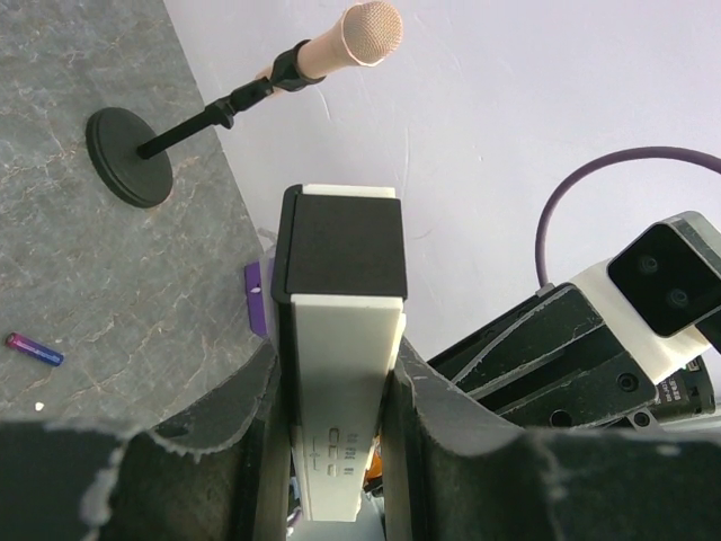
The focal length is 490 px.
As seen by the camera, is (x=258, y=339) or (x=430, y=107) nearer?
(x=258, y=339)

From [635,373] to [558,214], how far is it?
60.0cm

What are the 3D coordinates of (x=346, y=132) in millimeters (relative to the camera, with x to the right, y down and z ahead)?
(-24, -223, 785)

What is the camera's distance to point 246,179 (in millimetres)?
789

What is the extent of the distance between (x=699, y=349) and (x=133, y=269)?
47.7 centimetres

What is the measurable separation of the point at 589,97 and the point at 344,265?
74.9cm

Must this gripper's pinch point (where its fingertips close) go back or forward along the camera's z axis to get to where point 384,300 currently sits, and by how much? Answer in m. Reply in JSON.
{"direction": "back", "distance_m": 0.068}

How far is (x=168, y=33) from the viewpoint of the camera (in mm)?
709

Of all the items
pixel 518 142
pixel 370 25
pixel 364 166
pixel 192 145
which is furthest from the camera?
pixel 364 166

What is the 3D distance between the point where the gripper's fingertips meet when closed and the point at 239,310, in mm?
547

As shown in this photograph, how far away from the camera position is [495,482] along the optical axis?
4.6cm

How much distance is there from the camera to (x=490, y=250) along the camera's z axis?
788 millimetres

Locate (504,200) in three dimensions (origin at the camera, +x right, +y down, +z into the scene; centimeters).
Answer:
(22.3, -11.0, 76.5)

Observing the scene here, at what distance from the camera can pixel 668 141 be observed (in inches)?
27.60

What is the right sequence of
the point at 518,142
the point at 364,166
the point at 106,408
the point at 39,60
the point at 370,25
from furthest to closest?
1. the point at 364,166
2. the point at 518,142
3. the point at 39,60
4. the point at 106,408
5. the point at 370,25

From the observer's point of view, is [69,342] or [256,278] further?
[256,278]

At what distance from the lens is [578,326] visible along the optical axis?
21.3 cm

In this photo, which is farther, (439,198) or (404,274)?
(439,198)

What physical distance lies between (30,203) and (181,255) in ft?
0.633

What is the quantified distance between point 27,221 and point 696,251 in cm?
46.1

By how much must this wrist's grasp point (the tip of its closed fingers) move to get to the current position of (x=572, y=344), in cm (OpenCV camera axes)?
(9.9, 1.2, 6.3)

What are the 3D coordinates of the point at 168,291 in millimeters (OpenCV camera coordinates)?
(-217, 24, 540)

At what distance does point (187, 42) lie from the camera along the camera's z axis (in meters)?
0.751

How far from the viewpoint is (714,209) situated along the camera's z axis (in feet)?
2.331

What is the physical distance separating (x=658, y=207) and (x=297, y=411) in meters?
0.772

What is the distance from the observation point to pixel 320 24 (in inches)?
29.69

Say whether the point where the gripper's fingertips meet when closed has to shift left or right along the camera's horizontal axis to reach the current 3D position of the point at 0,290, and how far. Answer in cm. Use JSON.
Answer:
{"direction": "left", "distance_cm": 26.6}
